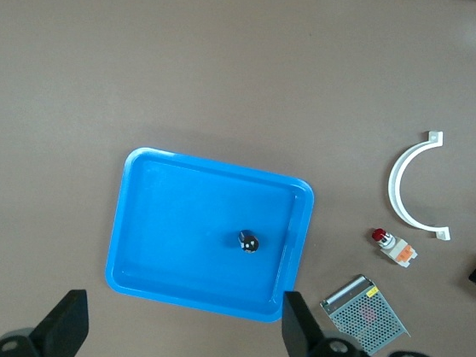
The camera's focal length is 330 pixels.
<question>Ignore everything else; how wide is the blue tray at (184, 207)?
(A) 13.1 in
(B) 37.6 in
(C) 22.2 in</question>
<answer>A</answer>
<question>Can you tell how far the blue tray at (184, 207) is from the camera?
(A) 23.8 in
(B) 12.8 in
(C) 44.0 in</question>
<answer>A</answer>
